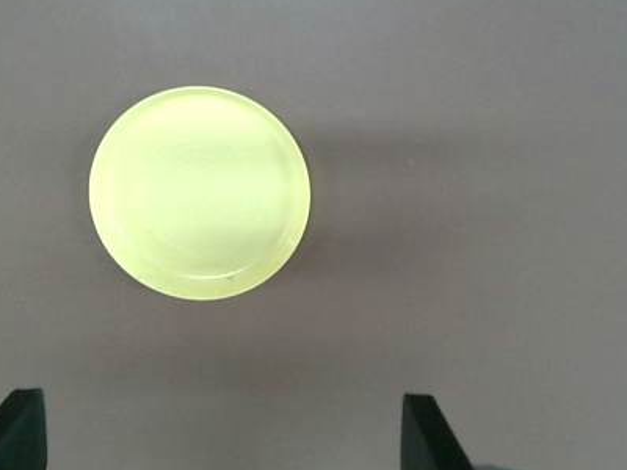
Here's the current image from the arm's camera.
Would you say pixel (264, 22) or pixel (160, 343) is farther from the camera? Pixel (160, 343).
